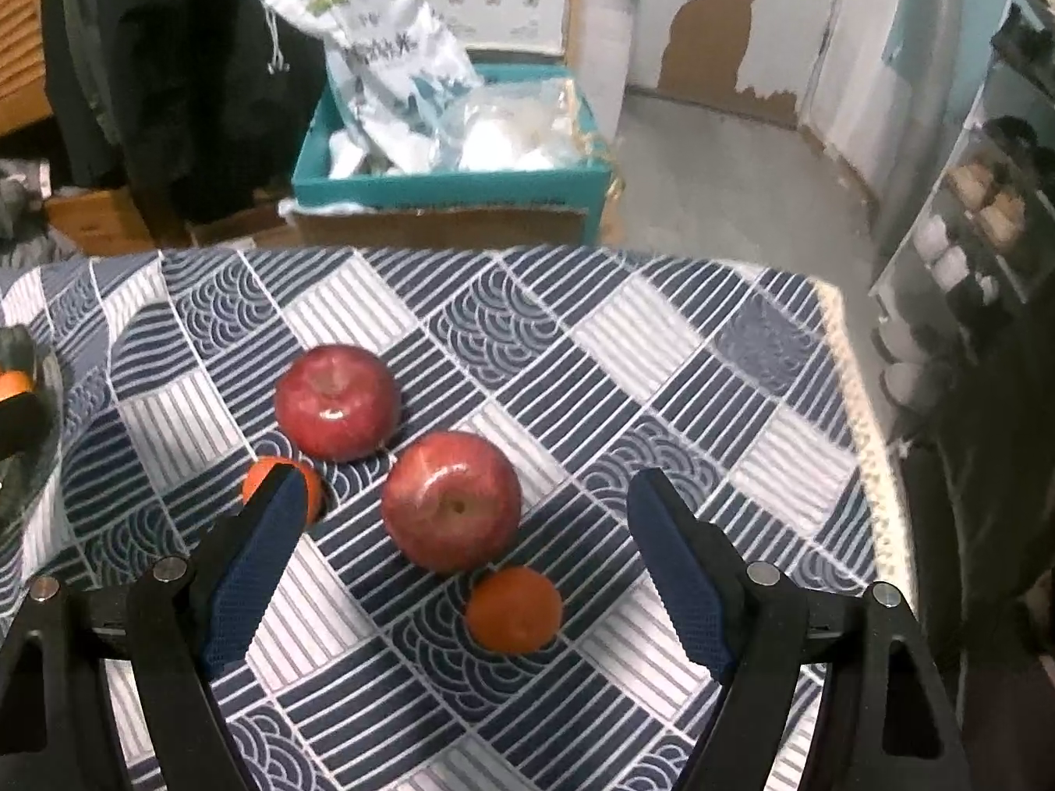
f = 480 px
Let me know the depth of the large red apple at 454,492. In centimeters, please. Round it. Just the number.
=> 22
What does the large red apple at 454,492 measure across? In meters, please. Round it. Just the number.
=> 0.07
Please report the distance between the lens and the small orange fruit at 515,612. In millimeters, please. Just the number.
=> 204
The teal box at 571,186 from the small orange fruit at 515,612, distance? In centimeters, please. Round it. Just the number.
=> 43
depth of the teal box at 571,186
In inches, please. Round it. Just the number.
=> 19
